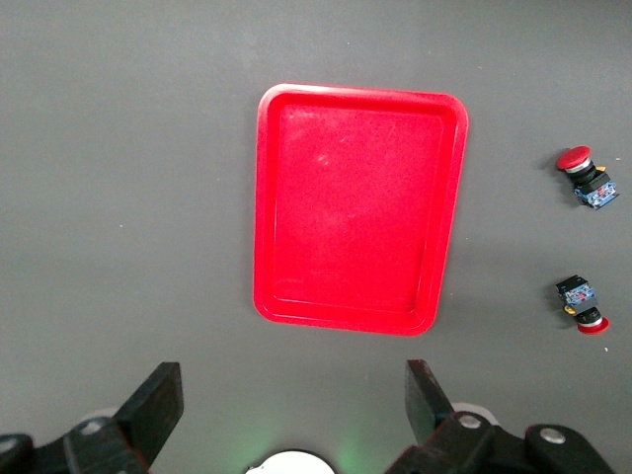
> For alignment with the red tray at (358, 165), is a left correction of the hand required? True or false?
False.
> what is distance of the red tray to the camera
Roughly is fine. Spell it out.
Fifty-two centimetres.
